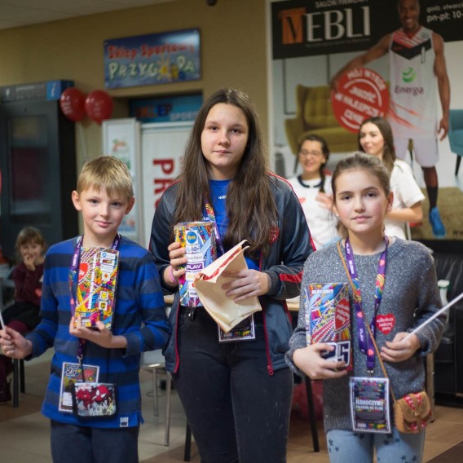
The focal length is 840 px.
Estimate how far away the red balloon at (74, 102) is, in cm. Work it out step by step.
Edge pixels: (74, 86), (74, 121)
Physical size ≈ 32.2 cm
Apparent size = 121 − 86 = 35 px
Depth = focal length × physical size / apparent size = 840 × 32.2 / 35 = 772.8 cm
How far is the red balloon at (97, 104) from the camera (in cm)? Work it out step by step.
Edge pixels: (98, 89), (98, 123)
Physical size ≈ 31.2 cm
Apparent size = 123 − 89 = 34 px
Depth = focal length × physical size / apparent size = 840 × 31.2 / 34 = 770.8 cm
